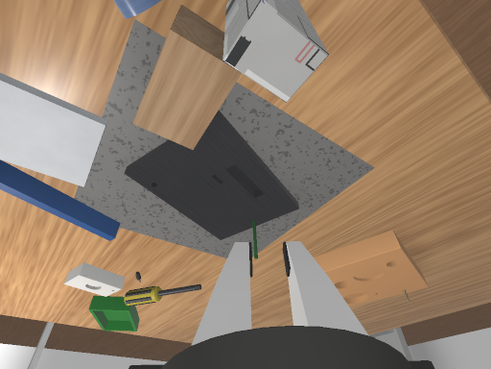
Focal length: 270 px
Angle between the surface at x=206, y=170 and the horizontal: 0°
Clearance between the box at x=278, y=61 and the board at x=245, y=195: 2.8 inches
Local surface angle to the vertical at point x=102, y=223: 0°
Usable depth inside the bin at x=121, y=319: 0.8 inches
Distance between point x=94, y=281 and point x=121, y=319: 9.8 inches
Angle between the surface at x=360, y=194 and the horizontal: 0°
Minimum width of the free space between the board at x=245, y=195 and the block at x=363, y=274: 5.6 inches
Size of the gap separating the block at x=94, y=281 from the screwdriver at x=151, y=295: 1.2 inches
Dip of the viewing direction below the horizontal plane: 43°
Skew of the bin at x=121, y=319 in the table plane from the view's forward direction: 12°
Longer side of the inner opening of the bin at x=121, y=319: 5.1 inches
